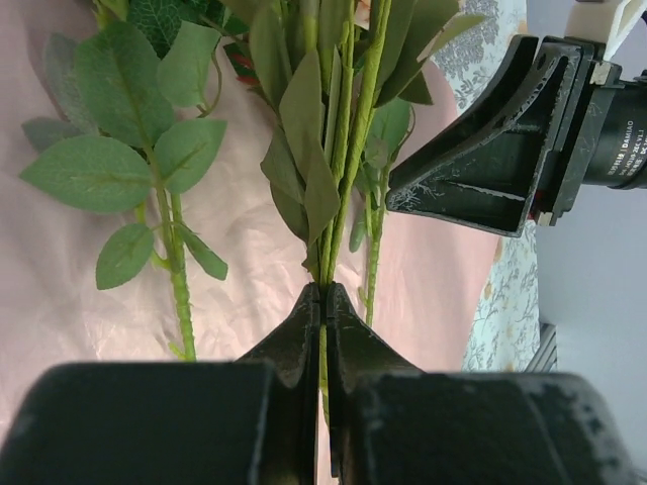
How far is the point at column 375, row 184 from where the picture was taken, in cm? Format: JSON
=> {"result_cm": 27.9}
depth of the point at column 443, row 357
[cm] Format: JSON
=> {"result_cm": 41.6}
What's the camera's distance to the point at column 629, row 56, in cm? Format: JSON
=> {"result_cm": 48.7}
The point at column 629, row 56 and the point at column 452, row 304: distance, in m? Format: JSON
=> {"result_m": 0.389}
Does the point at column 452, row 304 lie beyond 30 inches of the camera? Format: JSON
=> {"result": false}
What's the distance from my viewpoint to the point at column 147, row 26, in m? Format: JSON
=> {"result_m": 0.157}
